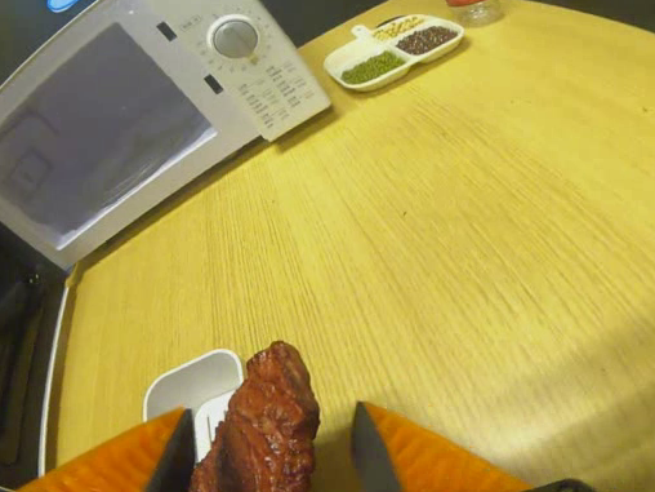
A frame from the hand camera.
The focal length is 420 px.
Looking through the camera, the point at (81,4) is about 568mm away.
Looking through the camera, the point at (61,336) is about 368mm away.
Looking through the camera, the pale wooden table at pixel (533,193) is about 223mm away.
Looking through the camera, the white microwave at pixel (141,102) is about 370mm away.
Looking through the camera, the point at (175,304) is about 323mm away.
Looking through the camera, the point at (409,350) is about 200mm away.
